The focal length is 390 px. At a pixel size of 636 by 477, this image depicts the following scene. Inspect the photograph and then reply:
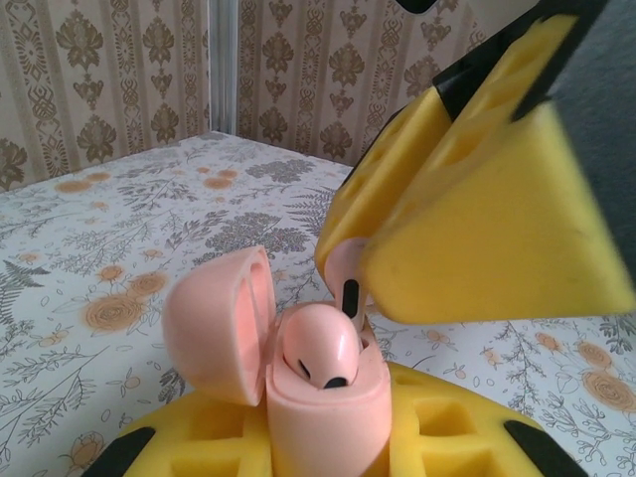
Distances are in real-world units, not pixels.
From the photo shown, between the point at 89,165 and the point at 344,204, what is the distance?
0.621m

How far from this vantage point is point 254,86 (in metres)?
0.783

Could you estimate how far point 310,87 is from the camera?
73.3 centimetres

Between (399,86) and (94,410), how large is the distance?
62.5 centimetres

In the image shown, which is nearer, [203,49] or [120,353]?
[120,353]

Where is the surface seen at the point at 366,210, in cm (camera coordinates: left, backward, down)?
(-1.1, -9.7, -0.7)

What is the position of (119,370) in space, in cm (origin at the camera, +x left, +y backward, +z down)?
(13.9, -26.4, 9.0)

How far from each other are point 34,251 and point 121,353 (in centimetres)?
17.3

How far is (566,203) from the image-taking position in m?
0.054

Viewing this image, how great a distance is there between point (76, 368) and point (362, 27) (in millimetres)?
636

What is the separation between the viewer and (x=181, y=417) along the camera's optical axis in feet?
0.214

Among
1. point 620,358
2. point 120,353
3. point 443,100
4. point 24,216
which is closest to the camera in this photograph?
point 443,100

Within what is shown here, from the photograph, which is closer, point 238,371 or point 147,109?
point 238,371

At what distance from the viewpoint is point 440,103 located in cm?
10.7

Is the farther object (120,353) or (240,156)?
(240,156)

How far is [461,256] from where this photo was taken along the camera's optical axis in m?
0.062

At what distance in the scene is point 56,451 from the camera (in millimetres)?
213

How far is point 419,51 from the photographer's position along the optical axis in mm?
625

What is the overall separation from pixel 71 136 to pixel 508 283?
25.50 inches

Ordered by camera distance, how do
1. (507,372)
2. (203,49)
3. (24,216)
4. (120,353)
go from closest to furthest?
(120,353) → (507,372) → (24,216) → (203,49)

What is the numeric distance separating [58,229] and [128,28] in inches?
14.19

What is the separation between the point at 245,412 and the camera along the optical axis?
2.59 inches

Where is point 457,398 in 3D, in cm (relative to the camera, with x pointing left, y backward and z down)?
(-2.4, -6.9, 2.9)
